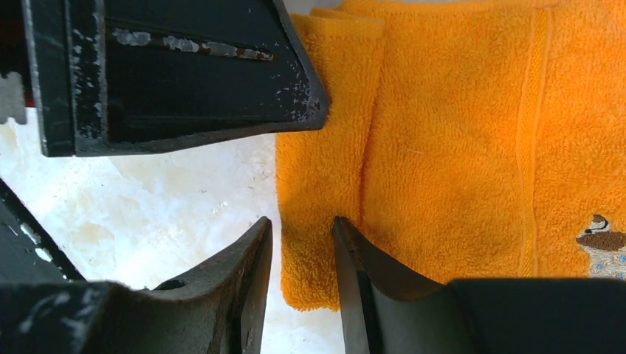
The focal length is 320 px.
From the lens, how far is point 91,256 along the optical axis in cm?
19.7

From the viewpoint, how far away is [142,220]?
184 millimetres

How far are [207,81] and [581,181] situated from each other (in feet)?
0.469

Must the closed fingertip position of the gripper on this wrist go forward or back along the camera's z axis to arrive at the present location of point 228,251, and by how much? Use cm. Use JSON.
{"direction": "back", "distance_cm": 4.9}

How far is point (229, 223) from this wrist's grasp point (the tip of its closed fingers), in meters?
0.049

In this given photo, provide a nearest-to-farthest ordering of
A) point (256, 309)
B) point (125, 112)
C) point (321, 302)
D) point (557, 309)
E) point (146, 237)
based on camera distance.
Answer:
point (557, 309), point (125, 112), point (256, 309), point (321, 302), point (146, 237)

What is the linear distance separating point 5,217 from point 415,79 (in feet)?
0.837

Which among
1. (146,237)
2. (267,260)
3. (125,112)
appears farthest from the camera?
(146,237)

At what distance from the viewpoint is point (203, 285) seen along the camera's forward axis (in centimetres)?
7.2

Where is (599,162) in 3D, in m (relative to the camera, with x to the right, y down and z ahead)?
(0.111, -0.006, 0.122)

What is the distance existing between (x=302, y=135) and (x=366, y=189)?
0.122ft

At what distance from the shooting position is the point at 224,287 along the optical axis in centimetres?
7.0

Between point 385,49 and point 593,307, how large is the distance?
119 mm

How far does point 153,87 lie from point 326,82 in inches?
2.73

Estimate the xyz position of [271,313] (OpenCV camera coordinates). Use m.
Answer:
(-0.024, 0.077, 0.183)

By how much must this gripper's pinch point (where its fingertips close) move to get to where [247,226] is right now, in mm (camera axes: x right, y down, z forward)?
(-32, 5, 24)

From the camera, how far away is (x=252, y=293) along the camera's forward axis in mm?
94

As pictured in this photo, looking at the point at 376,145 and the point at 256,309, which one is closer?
the point at 256,309

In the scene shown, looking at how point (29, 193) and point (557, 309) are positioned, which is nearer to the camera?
point (557, 309)

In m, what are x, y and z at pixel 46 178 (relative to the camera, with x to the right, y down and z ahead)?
(-0.160, 0.000, 0.189)

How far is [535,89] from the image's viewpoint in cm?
12.1

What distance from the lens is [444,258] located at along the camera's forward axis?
0.140 meters

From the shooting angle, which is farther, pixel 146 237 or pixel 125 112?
pixel 146 237

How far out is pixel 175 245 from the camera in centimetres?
18.4

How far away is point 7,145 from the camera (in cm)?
18.9

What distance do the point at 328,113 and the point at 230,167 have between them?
0.212 feet

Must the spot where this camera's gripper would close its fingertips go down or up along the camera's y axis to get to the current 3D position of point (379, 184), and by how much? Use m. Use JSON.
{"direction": "up", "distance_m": 0.018}
